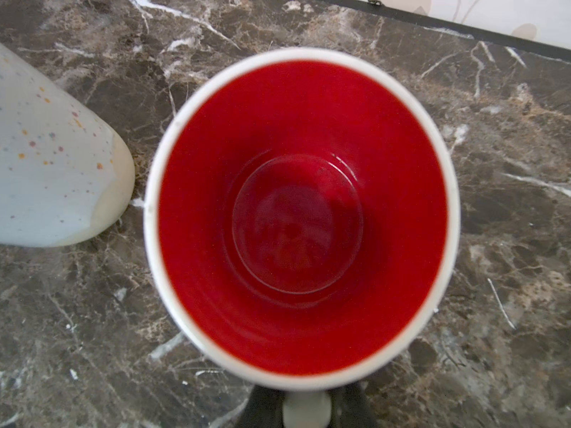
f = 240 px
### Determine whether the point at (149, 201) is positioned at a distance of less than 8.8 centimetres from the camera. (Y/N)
Y

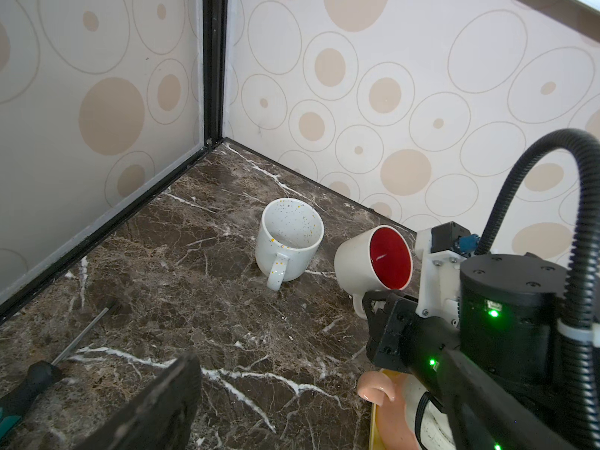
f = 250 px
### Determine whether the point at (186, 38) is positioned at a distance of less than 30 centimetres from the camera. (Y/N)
N

